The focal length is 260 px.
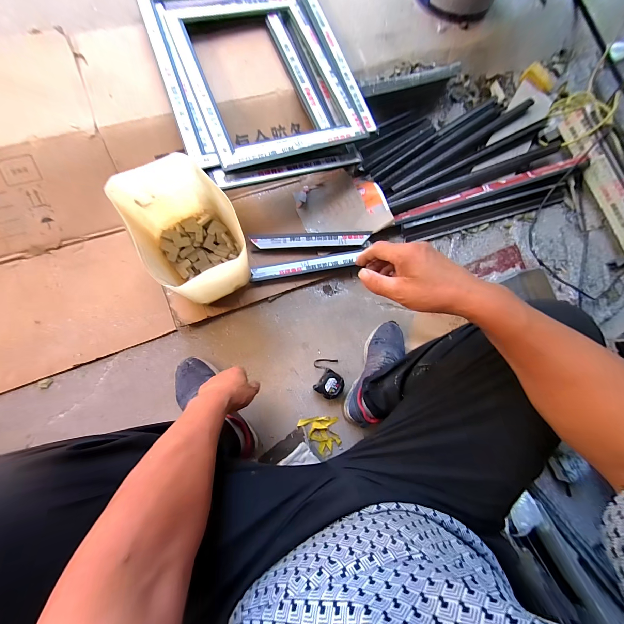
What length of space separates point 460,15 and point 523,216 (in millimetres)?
624

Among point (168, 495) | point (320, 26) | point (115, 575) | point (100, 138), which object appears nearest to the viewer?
point (115, 575)

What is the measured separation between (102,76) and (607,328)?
1629 millimetres

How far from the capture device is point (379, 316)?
29.48 inches

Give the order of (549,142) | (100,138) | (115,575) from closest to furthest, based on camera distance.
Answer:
(115,575), (100,138), (549,142)

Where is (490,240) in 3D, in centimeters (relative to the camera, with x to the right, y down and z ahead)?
(56.6, -22.5, 83.8)

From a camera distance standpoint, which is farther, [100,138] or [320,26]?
[320,26]

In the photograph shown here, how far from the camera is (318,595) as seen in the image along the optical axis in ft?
0.689

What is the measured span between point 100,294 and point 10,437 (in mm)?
352

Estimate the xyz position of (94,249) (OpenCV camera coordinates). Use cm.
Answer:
(-53.4, -15.2, 64.9)

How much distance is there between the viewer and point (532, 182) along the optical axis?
32.09 inches

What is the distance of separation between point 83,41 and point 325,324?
3.041ft

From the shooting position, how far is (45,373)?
24.32 inches

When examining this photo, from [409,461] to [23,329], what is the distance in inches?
33.95

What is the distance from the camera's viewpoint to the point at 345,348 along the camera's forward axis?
739mm

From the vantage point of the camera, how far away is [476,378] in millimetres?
350

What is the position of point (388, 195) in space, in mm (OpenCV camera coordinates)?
(227, -346, 787)

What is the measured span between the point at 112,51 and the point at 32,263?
56.1 cm

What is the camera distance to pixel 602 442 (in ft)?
0.793

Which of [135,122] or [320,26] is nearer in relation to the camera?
[135,122]

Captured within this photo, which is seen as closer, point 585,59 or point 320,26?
point 320,26

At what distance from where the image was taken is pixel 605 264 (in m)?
0.895

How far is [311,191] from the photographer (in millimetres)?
742
